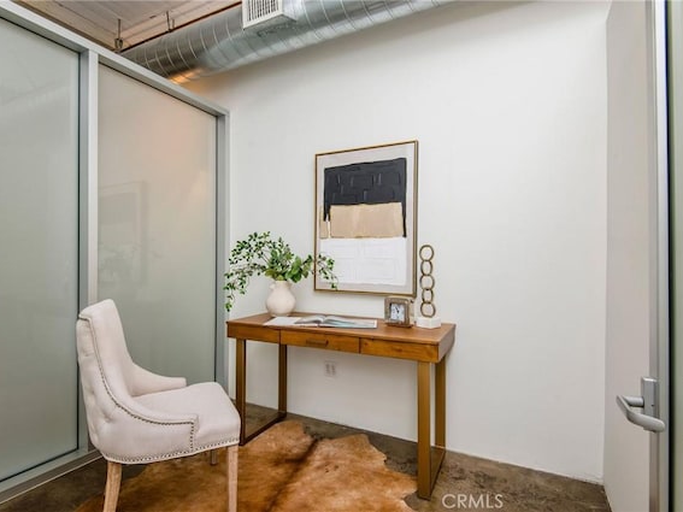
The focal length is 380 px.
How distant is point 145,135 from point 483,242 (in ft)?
7.44

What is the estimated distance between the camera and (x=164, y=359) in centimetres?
261

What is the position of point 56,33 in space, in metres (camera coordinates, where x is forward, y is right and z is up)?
(1.91, -1.47, 1.15)

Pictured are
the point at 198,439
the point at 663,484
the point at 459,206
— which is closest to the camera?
the point at 663,484

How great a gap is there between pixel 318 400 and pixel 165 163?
2011 mm

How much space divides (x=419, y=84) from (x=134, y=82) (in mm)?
1832

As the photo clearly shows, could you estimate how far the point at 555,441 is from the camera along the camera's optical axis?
2.05m

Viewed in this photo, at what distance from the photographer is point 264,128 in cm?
294

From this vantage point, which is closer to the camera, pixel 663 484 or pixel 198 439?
pixel 663 484

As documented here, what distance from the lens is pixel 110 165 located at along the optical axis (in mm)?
2241

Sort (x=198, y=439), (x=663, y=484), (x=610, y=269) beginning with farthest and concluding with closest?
1. (x=610, y=269)
2. (x=198, y=439)
3. (x=663, y=484)

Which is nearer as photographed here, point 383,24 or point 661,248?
point 661,248

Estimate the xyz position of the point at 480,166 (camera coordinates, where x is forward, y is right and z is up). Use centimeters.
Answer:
(224, 82, 53)

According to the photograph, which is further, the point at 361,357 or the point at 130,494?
the point at 361,357

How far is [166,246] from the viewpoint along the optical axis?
2629mm

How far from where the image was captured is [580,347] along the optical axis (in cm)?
201

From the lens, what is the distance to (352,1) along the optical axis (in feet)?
6.89

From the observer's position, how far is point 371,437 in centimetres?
243

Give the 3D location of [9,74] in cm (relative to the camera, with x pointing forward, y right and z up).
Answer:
(180, -162, 89)

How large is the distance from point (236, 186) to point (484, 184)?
6.23 ft

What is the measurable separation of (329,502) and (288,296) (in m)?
1.21

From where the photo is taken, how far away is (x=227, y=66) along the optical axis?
2677mm

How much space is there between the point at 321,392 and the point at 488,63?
241 cm
